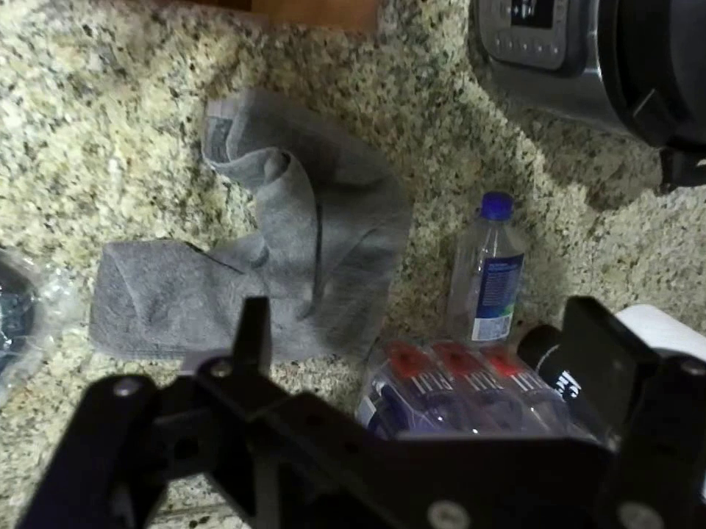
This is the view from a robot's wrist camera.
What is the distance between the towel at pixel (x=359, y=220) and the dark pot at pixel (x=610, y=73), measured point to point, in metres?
Estimated: 0.228 metres.
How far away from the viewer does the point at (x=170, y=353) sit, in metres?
Looks like 0.529 metres.
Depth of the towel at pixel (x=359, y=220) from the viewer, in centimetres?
The depth is 50.3 centimetres.
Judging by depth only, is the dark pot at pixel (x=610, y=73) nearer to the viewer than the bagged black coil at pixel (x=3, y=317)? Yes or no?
yes
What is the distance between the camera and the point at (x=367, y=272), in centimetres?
57.1 centimetres or so.
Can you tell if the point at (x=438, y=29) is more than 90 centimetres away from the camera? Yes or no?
no
